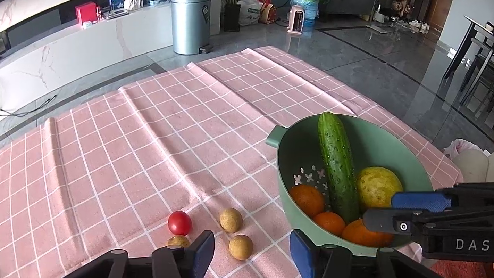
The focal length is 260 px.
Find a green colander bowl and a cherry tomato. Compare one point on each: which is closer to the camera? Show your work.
Green colander bowl: at (374, 146), depth ≈ 33.5 cm
Cherry tomato: at (179, 223), depth ≈ 27.1 cm
Depths: 27.1 < 33.5
Answer: cherry tomato
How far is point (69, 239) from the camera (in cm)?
25.5
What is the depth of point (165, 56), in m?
1.480
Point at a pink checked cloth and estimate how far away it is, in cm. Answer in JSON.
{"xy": [94, 181], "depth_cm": 31.9}
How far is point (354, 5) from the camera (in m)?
2.504
